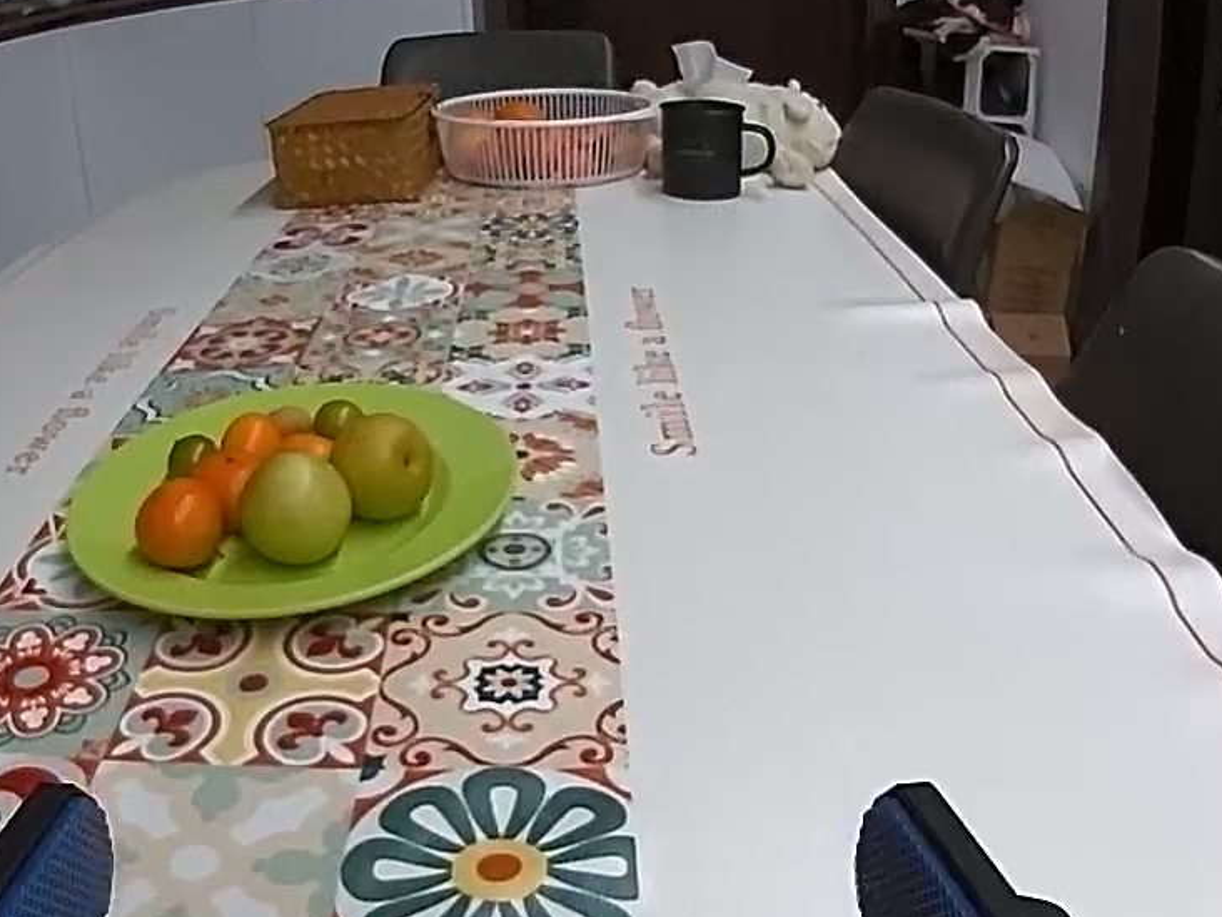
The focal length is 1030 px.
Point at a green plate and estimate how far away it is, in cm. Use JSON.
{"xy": [473, 460], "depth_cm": 50.1}
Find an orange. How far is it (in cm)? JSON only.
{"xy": [186, 520], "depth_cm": 43.0}
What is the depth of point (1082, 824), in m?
0.29
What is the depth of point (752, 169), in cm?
100.8
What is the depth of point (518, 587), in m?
0.43
